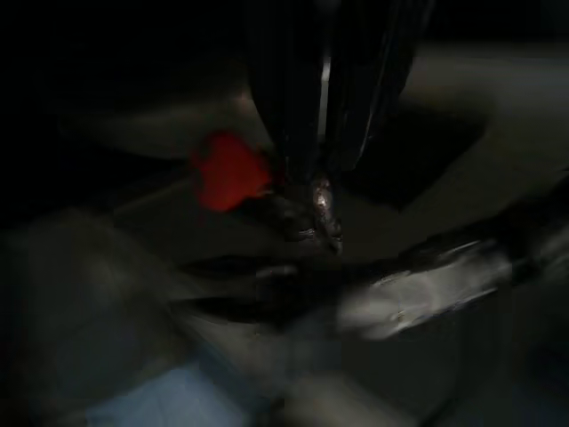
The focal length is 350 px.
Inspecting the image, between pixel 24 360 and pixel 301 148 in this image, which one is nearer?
pixel 301 148

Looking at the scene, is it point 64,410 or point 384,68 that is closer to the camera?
point 384,68

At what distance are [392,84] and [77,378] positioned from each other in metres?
1.128

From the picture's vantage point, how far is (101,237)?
0.893 m

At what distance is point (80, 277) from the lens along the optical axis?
87.9 cm

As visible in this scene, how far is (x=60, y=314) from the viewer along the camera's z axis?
2.844 ft

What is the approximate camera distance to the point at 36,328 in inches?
33.20

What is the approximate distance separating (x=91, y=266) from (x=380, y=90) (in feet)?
3.204

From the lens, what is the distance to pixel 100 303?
923 mm

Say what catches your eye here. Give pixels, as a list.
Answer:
- keys [323, 197]
- red fob [229, 172]

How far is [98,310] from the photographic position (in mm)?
923

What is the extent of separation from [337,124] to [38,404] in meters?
1.132

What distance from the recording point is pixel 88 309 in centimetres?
90.5

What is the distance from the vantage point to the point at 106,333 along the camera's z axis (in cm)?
95.3

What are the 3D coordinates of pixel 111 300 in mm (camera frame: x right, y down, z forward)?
(-465, 219, 941)

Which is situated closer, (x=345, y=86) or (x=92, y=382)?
(x=345, y=86)

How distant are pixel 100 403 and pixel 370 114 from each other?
3.965 ft

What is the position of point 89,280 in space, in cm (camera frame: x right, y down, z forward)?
(-49.8, 15.8, 89.3)
